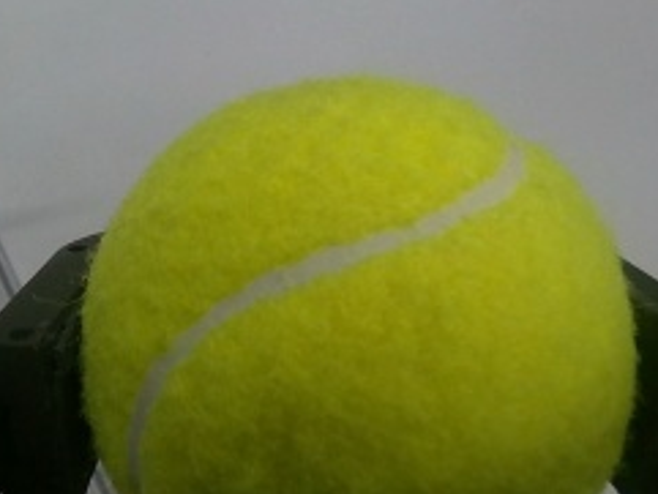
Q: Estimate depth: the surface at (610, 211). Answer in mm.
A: 298 millimetres
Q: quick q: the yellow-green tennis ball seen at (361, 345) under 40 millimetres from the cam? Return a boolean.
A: false
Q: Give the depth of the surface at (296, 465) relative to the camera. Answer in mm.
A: 57 millimetres
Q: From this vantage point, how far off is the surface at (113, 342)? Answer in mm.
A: 62 millimetres
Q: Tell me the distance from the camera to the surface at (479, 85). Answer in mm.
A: 302 millimetres
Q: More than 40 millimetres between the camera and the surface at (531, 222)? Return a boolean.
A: true
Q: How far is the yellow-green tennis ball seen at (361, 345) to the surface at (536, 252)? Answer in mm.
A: 21 millimetres
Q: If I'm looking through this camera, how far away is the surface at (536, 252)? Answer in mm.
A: 63 millimetres
